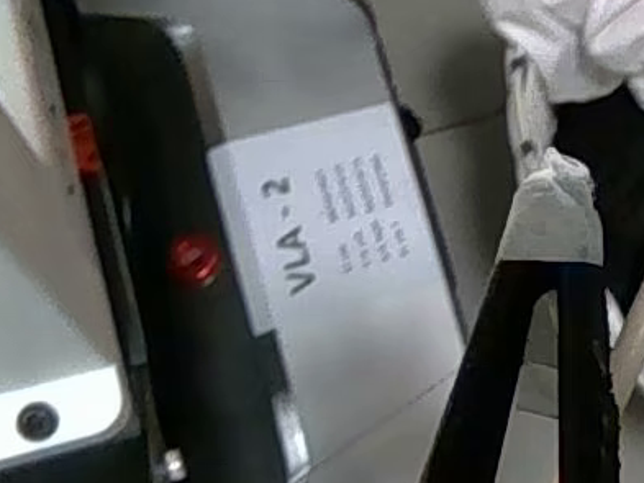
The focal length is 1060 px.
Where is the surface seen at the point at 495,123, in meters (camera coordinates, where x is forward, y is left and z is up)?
(0.832, -0.138, 0.094)

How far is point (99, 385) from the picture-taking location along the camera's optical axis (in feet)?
1.14

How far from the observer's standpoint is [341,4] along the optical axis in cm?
60.3

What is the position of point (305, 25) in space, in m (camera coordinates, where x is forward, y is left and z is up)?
(0.600, 0.006, 0.120)

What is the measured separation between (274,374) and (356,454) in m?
0.06

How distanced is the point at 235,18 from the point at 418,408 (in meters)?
0.23

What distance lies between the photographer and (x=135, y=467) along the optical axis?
1.133 ft

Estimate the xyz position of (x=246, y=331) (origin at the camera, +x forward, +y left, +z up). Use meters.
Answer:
(0.564, 0.035, -0.045)

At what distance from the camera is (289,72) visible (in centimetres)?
59.4

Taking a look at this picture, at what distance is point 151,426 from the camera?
1.243ft

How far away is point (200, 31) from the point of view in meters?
0.60

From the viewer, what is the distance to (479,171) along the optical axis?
32.18 inches

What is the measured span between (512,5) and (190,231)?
8.04 inches

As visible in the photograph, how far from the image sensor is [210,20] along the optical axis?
1.979 feet

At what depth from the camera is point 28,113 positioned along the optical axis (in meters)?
0.32

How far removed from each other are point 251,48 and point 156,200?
0.318 feet
